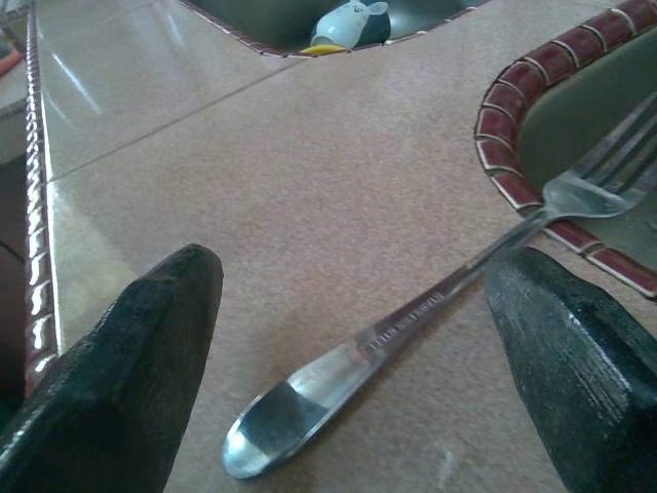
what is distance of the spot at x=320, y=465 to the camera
90mm.
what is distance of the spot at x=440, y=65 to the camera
195mm.
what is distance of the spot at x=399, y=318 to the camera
107mm.
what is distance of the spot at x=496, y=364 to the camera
95mm.
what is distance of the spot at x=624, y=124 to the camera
138mm.
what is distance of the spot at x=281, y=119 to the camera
194mm.
